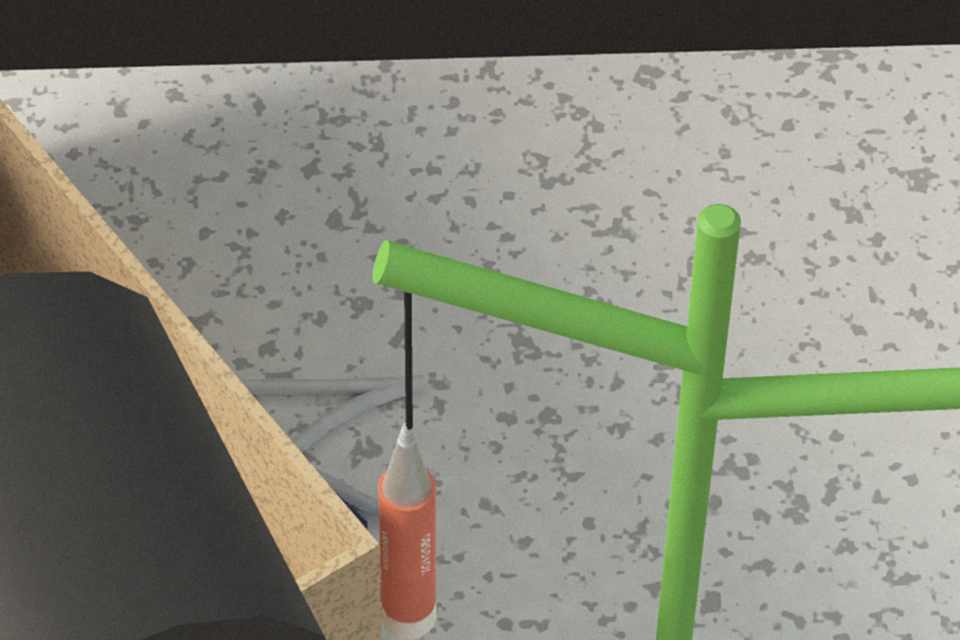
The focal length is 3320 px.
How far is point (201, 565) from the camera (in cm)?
67.7
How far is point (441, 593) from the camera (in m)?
1.32
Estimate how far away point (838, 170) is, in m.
1.46
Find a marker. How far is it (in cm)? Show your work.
Position in the image: (407, 542)
Edges: (379, 531), (435, 531)
Size in pixels = 435 - 379 = 56 px
Actual size ≈ 1.9 cm
Distance = focal length × actual size / size in pixels = 3320 × 1.9 / 56 = 112.6 cm
